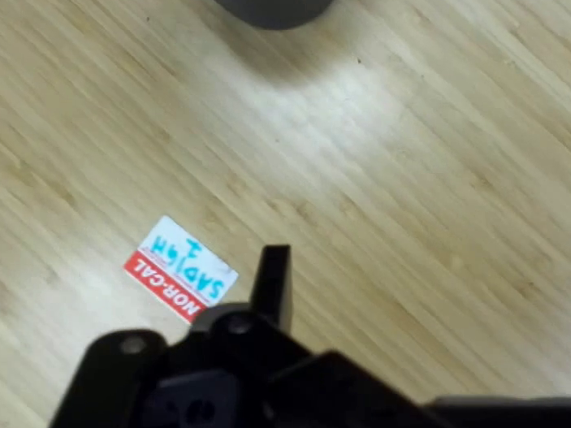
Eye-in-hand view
[request] Work out how far pixel column 525, row 362 is from the camera's viewpoint.
Options: 0.148 m | 0.297 m
[reply] 0.297 m
[request] Depth check: which is nearer the camera, pixel column 157, row 420 or pixel column 517, row 265?
Options: pixel column 517, row 265 | pixel column 157, row 420
[reply] pixel column 157, row 420
[request] am i right that pixel column 225, row 2 is further from camera than pixel column 105, row 313
Options: Yes | No
[reply] No
[request] Distance of pixel column 234, row 239 from the lens?
Options: 0.667 m | 1.398 m | 0.318 m
[reply] 0.318 m
[request] How far does pixel column 253, row 312 lie from the point of view of this shot?
Options: 0.264 m | 0.180 m | 0.122 m
[reply] 0.122 m
[request] How far would I have to move to get from pixel column 234, row 239 to pixel column 517, row 265 in a straight line?
Options: 0.147 m | 0.084 m
[reply] 0.147 m
